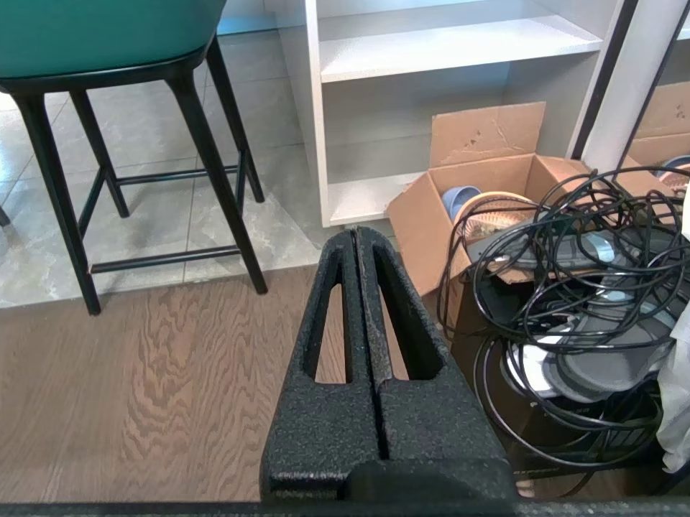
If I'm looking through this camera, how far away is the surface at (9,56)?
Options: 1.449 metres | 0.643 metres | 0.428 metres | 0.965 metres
0.643 metres
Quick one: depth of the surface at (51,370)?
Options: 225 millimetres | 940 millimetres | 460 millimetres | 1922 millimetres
940 millimetres
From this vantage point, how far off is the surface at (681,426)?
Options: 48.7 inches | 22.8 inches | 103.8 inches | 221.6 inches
22.8 inches
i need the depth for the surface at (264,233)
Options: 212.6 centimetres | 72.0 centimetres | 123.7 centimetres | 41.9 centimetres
123.7 centimetres
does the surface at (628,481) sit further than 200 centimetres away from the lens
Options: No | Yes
No
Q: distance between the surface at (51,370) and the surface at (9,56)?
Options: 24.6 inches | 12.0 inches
24.6 inches
